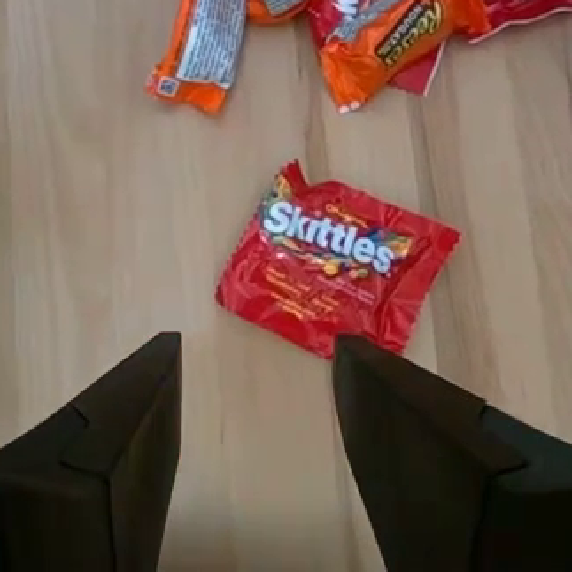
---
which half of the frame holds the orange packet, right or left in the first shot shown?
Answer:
Right.
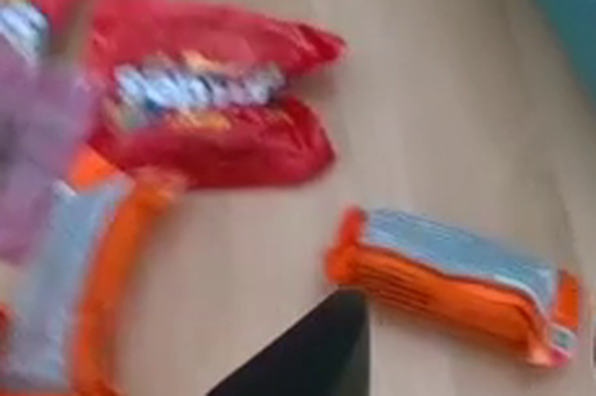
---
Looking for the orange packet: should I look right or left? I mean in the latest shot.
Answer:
Right.
